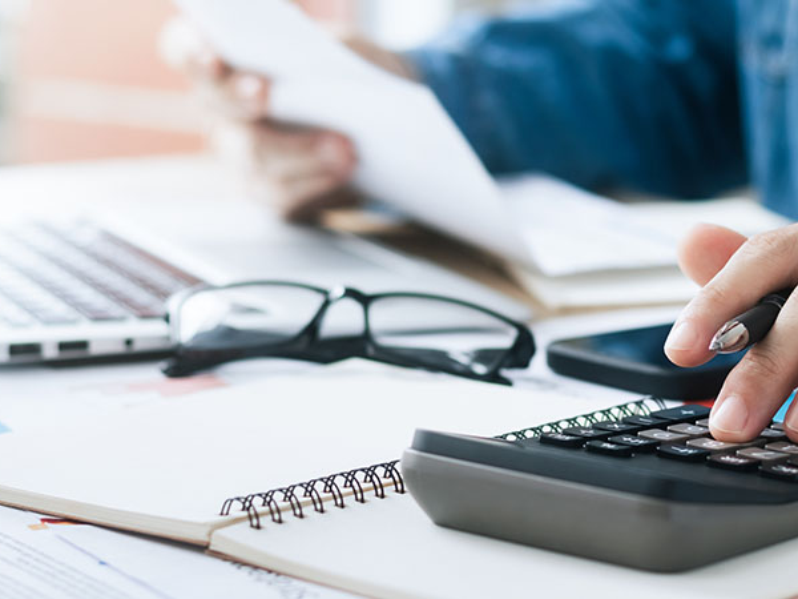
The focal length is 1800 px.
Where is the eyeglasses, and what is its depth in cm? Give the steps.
Position in the image: (341, 329)
Edge pixels: (168, 318), (532, 340)
Size in the image = sqrt((532 - 168)^2 + (340 - 318)^2) = 365 px
Actual size ≈ 13.5 cm
Depth = focal length * actual size / size in the image = 1800 * 13.5 / 365 = 66.6 cm
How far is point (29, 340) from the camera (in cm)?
64.2
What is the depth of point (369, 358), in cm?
65.9
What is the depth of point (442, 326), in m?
0.71
